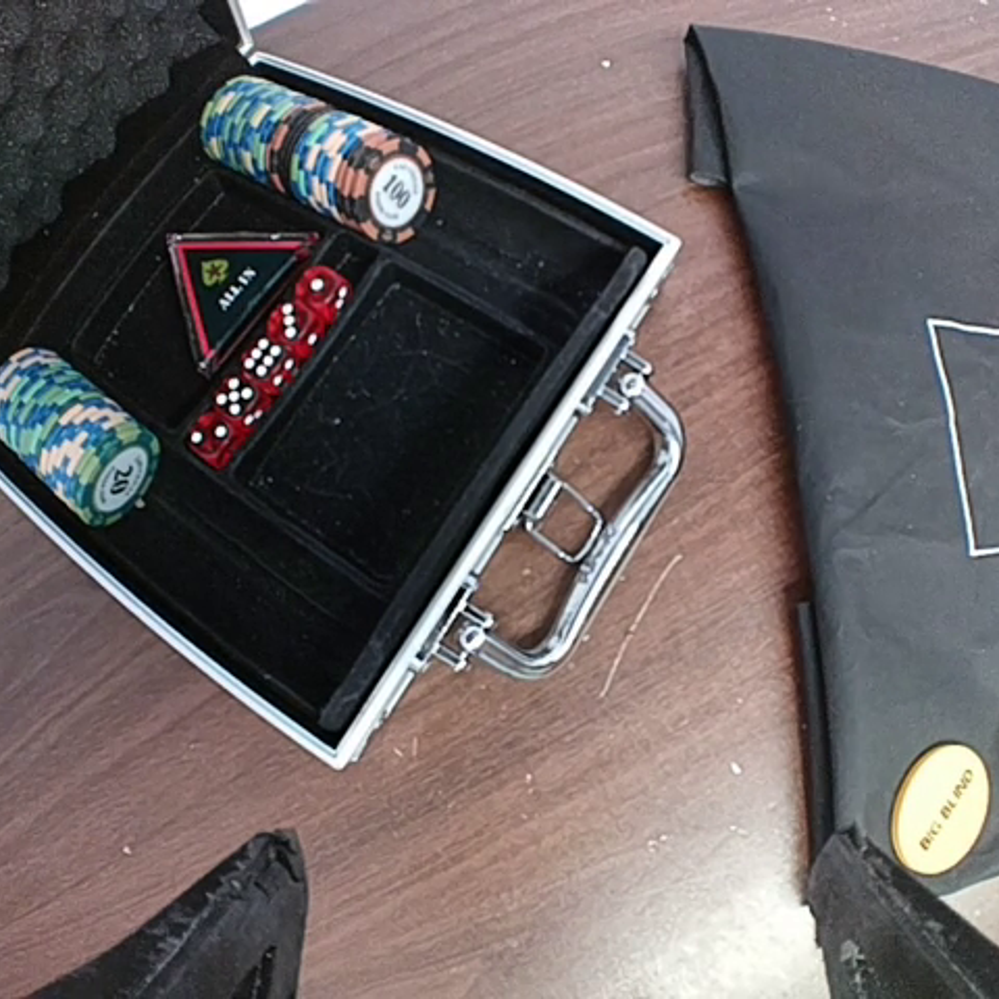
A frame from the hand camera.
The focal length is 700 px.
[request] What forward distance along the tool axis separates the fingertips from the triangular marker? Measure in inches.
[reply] 7.6
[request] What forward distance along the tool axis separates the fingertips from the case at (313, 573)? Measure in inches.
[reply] 5.2
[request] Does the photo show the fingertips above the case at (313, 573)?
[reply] no
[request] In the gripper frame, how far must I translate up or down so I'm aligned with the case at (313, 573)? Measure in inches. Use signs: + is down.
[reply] 0.9
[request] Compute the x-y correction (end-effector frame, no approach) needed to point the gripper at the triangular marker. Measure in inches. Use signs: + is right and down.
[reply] (-5.1, -2.8)
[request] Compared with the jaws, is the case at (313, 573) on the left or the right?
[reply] left
